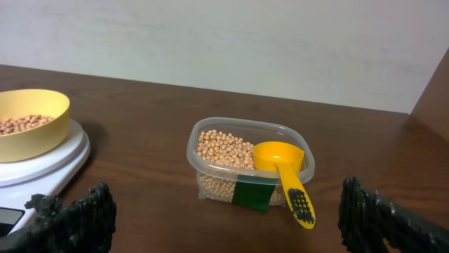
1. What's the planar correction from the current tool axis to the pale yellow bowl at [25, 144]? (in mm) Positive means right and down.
[-218, 51]
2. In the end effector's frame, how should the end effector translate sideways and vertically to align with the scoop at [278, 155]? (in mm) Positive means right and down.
[74, 95]
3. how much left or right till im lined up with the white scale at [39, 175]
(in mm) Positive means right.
-215
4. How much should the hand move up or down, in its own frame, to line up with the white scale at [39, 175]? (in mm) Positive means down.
92
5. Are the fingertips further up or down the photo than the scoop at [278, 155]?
down
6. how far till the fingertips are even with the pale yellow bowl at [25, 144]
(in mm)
144
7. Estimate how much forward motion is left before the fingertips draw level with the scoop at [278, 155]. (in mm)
193
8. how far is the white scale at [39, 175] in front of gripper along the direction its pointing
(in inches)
5.6
